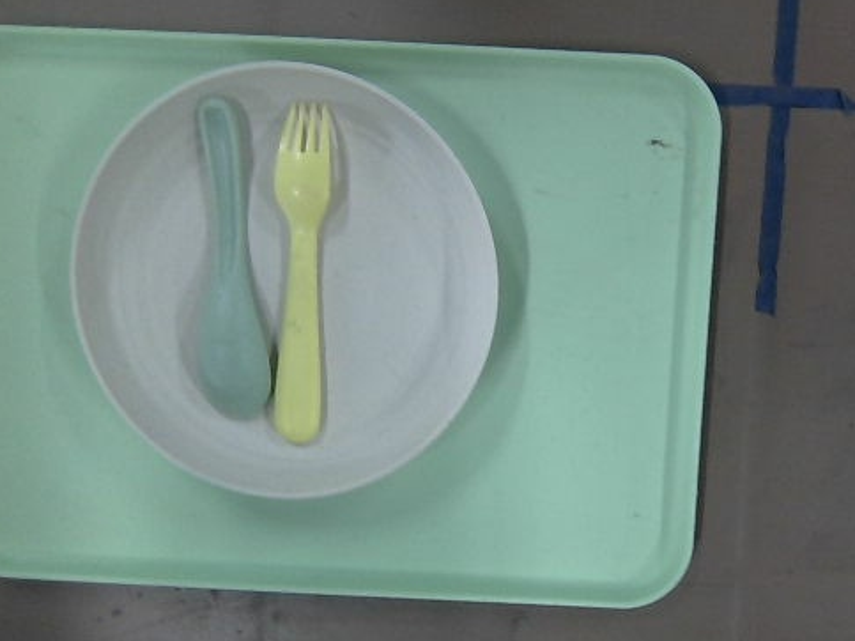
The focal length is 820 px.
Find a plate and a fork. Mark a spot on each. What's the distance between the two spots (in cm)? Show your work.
Plate: pixel (409, 270), depth ≈ 40.2 cm
Fork: pixel (303, 169), depth ≈ 38.1 cm
Difference in the image plane ≈ 6.4 cm
Depth difference = 40.2 - 38.1 = 2.1 cm
Distance = √(difference in the image plane² + depth difference²) = √(6.4² + 2.1²) = 6.7 cm
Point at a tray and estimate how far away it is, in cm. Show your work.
Pixel: (554, 493)
Edges: (314, 591), (340, 41)
Size in pixels = √((340 - 314)² + (591 - 41)²) = 551 px
True size ≈ 27.1 cm
Depth = focal length · true size / size in pixels = 820 · 27.1 / 551 = 40.3 cm
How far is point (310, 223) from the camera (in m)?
0.390
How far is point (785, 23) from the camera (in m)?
0.391
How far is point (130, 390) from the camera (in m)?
0.397
